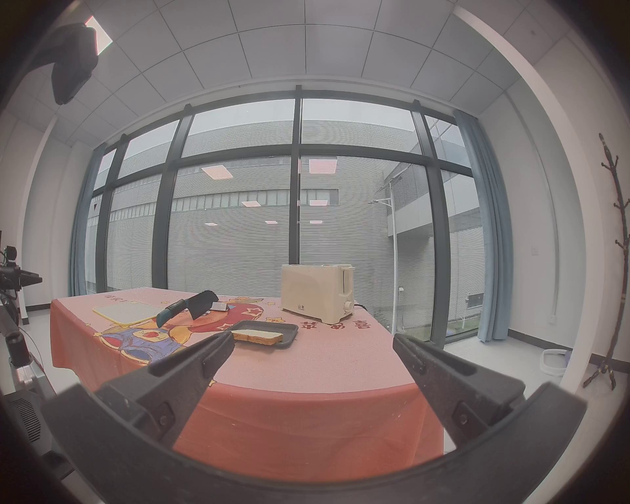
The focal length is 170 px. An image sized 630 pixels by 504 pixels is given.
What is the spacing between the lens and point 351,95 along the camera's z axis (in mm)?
1517

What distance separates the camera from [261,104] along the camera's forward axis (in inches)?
61.30

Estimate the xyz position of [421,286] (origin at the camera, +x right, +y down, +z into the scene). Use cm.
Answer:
(103.2, 33.7, 147.4)

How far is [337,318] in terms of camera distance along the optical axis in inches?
18.09

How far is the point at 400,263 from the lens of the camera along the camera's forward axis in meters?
1.48

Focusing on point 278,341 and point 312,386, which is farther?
point 278,341

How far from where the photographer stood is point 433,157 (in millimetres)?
1432

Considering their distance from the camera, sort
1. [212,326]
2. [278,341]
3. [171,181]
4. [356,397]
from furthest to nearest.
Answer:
[171,181] → [212,326] → [278,341] → [356,397]

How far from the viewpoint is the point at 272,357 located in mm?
274

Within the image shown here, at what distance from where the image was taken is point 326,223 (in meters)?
1.50

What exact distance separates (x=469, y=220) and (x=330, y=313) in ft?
6.77

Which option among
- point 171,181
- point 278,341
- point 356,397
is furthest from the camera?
point 171,181

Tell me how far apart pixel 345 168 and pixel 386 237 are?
765 millimetres

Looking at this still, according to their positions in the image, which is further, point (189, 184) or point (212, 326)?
point (189, 184)

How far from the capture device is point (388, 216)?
4.931 feet

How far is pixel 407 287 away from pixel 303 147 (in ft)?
5.45

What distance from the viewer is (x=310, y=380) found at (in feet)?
0.71

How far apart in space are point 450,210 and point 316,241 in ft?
4.85

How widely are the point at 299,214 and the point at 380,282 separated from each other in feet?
3.13

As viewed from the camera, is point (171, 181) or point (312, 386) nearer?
point (312, 386)

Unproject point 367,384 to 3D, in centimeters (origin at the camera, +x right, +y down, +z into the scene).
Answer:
(7.5, 19.1, 20.0)

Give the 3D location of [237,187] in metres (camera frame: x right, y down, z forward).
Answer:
(-0.755, -0.627, 1.522)

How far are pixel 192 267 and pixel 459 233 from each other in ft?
9.21
